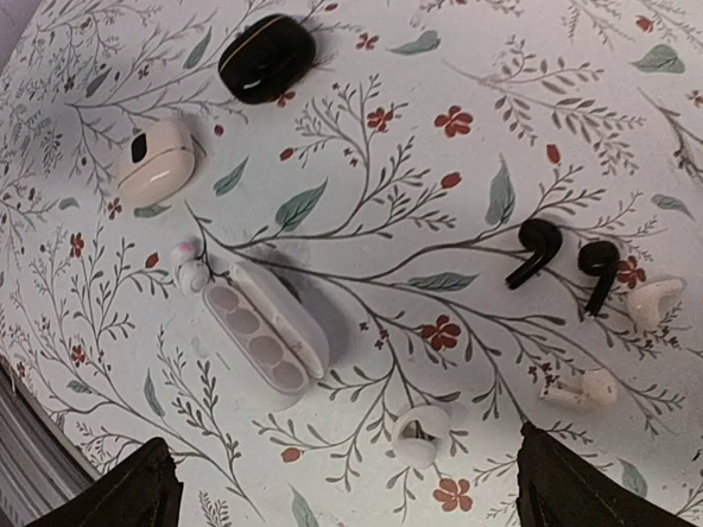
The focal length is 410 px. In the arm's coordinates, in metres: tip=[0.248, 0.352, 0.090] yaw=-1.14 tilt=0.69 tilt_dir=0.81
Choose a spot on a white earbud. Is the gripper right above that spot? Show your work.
White earbud: pixel (417, 452)
Going straight down, the gripper lands at: (399, 409)
Offset right in the image ≈ 0.008 m
Offset up in the image ≈ -0.019 m
Image right, in the arm's axes = (cos(yaw), sin(yaw)) = (cos(-1.14), sin(-1.14)) = (0.418, -0.909)
Image up, in the arm's axes = (-sin(yaw), cos(yaw)) = (0.909, 0.418)
Move = offset right × image right + offset up × image up = 0.008 × (0.418, -0.909) + (-0.019) × (0.909, 0.418) = (-0.014, -0.015) m
New position = tip + move = (0.248, 0.352) + (-0.014, -0.015) = (0.234, 0.337) m
Length of the move = √((-0.014)² + (-0.015)²) = 0.021 m
Lined up (within 0.02 m)? 0.021 ≥ 0.02, so no
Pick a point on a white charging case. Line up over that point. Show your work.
White charging case: pixel (156, 165)
Going straight down, the gripper lands at: (399, 409)
Offset right in the image ≈ -0.120 m
Offset up in the image ≈ 0.121 m
Image right, in the arm's axes = (cos(yaw), sin(yaw)) = (cos(-1.14), sin(-1.14)) = (0.418, -0.909)
Image up, in the arm's axes = (-sin(yaw), cos(yaw)) = (0.909, 0.418)
Move = offset right × image right + offset up × image up = -0.120 × (0.418, -0.909) + 0.121 × (0.909, 0.418) = (0.060, 0.160) m
New position = tip + move = (0.248, 0.352) + (0.060, 0.160) = (0.308, 0.512) m
Length of the move = √(0.060² + 0.160²) = 0.171 m
Lined up before the move (within 0.02 m)? 0.171 ≥ 0.02, so no
